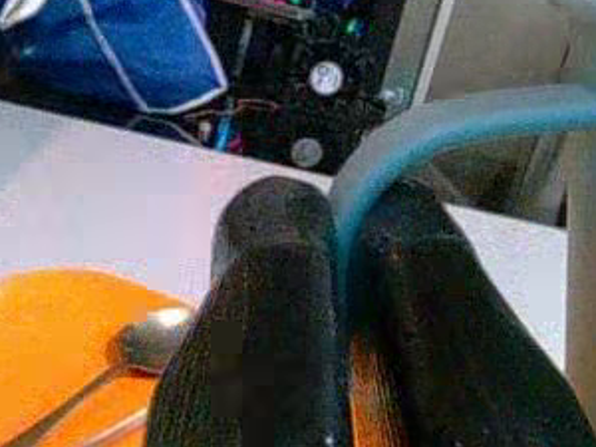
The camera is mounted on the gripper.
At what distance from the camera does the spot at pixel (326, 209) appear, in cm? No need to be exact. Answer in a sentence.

The distance from the camera to the spot at pixel (326, 209) is 9 cm.

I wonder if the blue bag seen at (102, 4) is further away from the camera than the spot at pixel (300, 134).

No

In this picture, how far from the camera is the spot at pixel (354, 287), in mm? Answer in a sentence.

From where the picture was taken, the spot at pixel (354, 287) is about 88 mm away.

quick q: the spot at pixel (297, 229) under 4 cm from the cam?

No

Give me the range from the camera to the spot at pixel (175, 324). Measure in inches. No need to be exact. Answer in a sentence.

Along the camera's viewing axis, the spot at pixel (175, 324) is 16 in out.

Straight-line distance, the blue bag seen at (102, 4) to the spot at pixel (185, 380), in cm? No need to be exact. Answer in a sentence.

The direct distance between the blue bag seen at (102, 4) and the spot at pixel (185, 380) works out to 87 cm.

